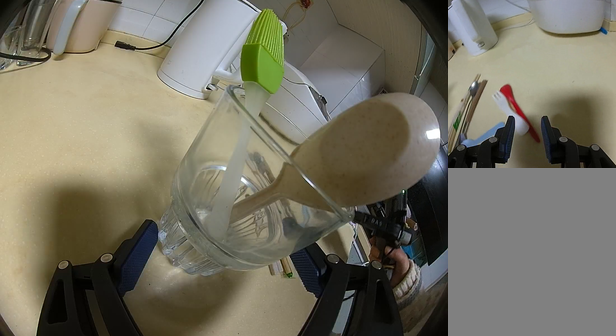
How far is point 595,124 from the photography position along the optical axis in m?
0.132

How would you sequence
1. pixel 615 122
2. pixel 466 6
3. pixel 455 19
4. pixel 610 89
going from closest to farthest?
pixel 615 122 < pixel 610 89 < pixel 466 6 < pixel 455 19

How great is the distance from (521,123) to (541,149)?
0.051 metres

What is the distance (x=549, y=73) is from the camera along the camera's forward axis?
222 millimetres

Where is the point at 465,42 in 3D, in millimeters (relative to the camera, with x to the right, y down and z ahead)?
(-250, -165, 342)

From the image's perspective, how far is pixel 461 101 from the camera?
23.2cm

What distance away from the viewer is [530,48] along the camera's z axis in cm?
31.1

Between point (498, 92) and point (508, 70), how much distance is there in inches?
2.61

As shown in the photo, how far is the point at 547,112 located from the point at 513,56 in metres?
0.202

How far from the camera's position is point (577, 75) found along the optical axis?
201mm

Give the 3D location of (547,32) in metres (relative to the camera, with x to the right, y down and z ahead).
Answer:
(0.056, -0.186, 0.361)

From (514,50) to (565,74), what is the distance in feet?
0.610

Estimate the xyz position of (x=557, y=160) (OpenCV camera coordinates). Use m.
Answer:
(0.019, 0.054, 0.063)

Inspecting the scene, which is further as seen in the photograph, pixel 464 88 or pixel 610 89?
pixel 464 88

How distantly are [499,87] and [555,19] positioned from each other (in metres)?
0.233

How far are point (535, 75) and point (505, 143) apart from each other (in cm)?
17.1

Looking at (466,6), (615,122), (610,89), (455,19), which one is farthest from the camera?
(455,19)

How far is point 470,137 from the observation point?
161mm

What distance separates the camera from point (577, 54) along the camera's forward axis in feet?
0.797

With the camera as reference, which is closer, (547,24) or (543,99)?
(543,99)

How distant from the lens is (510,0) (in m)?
0.442

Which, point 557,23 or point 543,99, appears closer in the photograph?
point 543,99

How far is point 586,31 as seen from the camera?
0.277 metres
